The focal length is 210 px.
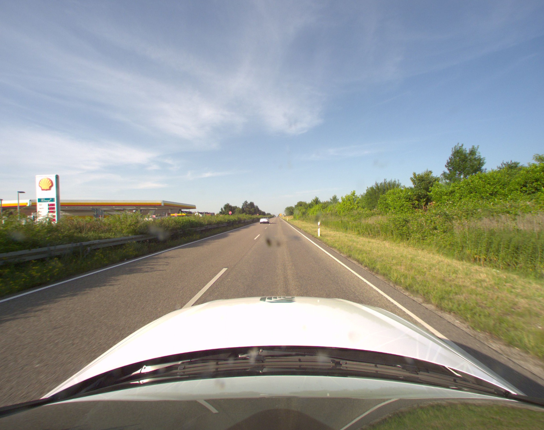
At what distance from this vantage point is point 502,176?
17907mm

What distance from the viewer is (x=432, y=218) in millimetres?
13357

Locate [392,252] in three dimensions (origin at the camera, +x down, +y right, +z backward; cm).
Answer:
(144, 467, -824)

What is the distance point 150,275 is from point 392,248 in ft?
30.9

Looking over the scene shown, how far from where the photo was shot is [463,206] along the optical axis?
1310 centimetres

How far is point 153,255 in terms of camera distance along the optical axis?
8815 mm

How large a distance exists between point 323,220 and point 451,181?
16.6 m

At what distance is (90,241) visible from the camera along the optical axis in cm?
723

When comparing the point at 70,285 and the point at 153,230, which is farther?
the point at 153,230

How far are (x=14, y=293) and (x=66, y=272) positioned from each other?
3.61 ft

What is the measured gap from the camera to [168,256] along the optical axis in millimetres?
8566

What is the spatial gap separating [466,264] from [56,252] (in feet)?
41.7

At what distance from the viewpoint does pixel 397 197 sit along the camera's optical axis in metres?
28.0

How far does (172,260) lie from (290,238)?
27.7ft

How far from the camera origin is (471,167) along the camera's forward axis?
67.8 ft

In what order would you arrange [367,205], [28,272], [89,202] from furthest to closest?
[89,202] > [367,205] > [28,272]

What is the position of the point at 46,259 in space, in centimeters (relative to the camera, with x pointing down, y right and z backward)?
(122, -631, -605)

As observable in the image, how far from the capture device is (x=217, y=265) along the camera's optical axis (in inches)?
267

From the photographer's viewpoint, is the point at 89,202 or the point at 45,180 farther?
the point at 89,202

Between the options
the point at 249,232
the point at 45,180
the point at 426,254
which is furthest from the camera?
the point at 45,180

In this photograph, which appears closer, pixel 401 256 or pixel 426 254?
pixel 401 256

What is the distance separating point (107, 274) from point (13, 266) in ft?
6.18

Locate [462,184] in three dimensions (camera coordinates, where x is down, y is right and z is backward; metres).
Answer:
(-2.88, 18.15, -20.14)
